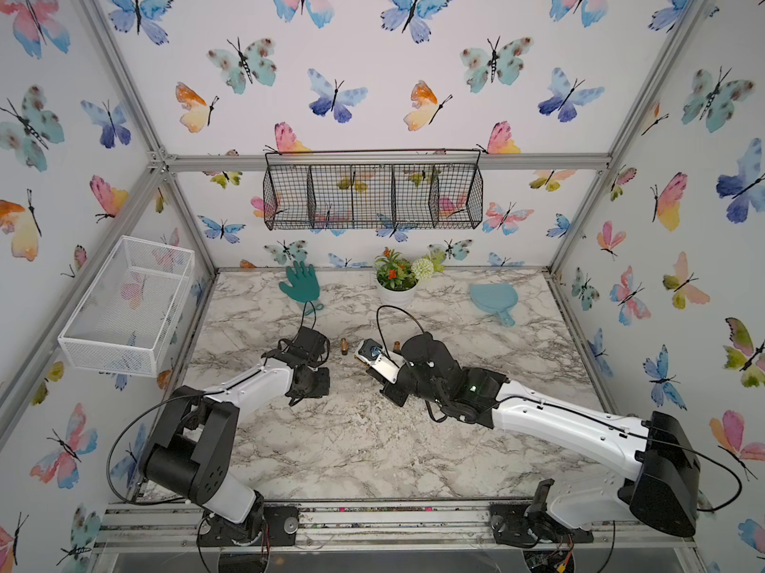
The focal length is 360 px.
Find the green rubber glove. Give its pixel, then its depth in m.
(303, 288), 1.189 m
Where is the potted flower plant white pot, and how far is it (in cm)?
(398, 278), 100.6 cm
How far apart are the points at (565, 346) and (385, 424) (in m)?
0.58
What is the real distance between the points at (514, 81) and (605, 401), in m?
0.84
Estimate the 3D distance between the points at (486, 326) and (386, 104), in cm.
67.0
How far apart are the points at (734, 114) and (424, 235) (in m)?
0.72
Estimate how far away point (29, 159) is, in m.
0.62
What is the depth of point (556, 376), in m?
0.98
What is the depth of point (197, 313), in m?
1.18
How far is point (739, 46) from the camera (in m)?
0.74
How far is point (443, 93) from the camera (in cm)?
85.2
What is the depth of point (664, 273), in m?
0.81
